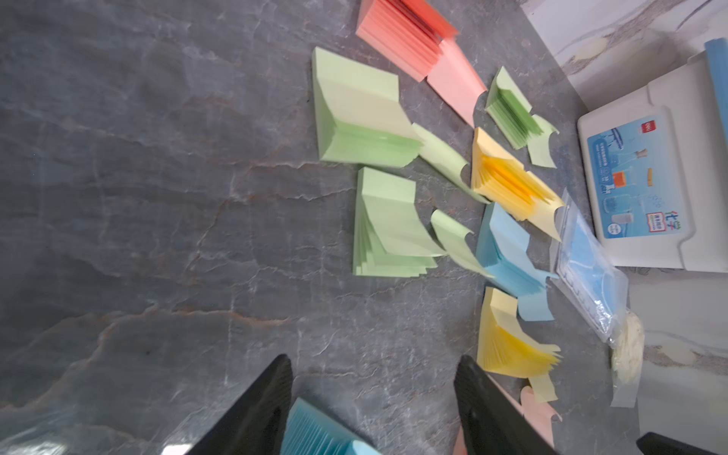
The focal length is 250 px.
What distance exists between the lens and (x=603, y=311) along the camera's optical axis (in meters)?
0.404

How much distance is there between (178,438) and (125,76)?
0.170 meters

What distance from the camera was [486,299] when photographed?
26.4 centimetres

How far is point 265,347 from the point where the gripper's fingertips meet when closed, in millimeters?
83

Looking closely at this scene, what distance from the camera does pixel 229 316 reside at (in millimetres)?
141

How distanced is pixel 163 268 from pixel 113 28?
116 millimetres

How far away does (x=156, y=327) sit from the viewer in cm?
12.3

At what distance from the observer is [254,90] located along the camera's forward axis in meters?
0.164

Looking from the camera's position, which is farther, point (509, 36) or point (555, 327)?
point (509, 36)

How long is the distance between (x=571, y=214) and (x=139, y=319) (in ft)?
1.728

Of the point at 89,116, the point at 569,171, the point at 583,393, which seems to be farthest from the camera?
the point at 569,171

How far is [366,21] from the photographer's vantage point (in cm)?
21.1

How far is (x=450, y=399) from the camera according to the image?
22.4 centimetres

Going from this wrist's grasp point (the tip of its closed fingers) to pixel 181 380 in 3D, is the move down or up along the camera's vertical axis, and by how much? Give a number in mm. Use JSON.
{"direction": "down", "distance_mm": 22}

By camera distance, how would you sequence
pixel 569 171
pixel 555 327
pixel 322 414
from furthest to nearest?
pixel 569 171
pixel 555 327
pixel 322 414

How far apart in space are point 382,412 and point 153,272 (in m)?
0.169

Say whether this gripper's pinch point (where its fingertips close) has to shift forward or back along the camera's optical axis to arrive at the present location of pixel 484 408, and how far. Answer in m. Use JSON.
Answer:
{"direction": "back", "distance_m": 0.025}

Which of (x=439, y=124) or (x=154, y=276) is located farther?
(x=439, y=124)

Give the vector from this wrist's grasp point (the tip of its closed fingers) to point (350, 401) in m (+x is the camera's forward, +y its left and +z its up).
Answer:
(0.078, 0.013, -0.062)

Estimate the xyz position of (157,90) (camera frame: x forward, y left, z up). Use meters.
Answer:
(0.135, 0.113, 0.067)

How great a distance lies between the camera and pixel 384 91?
215 millimetres

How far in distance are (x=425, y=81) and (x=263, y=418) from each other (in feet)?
0.925

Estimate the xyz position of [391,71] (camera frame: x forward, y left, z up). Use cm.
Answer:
(23.6, -2.0, 13.3)

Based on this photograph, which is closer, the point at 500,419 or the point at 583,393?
the point at 500,419

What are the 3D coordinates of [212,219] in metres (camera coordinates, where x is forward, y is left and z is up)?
(0.142, 0.088, 0.003)

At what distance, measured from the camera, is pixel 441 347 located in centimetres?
22.6

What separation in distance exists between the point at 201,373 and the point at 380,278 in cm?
12.2
